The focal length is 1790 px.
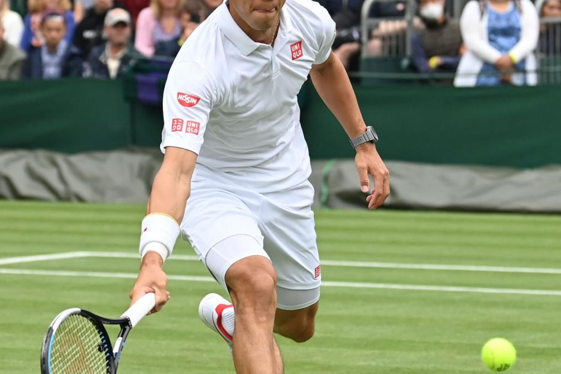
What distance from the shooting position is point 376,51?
19.5 metres

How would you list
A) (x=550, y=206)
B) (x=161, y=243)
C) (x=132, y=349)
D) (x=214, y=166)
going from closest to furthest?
(x=161, y=243), (x=214, y=166), (x=132, y=349), (x=550, y=206)

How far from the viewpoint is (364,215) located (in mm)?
17856

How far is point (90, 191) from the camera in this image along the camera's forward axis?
19.5 meters

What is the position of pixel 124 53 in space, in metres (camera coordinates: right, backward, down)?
(-1.69, -19.49, -1.45)

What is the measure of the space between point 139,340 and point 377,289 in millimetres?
2622

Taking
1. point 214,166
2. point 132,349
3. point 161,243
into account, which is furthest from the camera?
point 132,349

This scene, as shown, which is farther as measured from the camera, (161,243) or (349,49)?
(349,49)

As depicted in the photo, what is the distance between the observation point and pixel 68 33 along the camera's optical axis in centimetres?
2010

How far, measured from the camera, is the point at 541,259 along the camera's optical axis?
1398 cm

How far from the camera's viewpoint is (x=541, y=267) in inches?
530

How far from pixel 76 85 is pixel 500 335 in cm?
1046

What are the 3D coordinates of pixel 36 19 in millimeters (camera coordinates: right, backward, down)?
(-2711, -20048, -1865)

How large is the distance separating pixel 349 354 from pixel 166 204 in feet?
12.7

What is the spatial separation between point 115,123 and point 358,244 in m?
5.27

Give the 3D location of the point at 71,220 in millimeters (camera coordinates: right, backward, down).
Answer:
(-2039, -17565, 325)

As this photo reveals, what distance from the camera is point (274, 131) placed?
672 centimetres

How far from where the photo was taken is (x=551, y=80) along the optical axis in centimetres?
1976

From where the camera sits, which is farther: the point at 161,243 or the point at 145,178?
the point at 145,178

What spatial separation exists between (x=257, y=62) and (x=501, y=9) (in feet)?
39.7

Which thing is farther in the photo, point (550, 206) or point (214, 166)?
point (550, 206)

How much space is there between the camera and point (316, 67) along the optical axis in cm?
703

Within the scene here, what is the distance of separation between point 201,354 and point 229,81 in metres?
3.46
